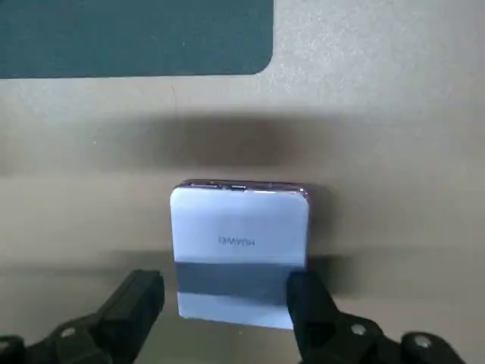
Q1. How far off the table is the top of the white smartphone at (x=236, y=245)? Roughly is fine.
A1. 25 mm

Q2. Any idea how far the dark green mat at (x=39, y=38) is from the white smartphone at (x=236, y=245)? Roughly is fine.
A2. 149 mm

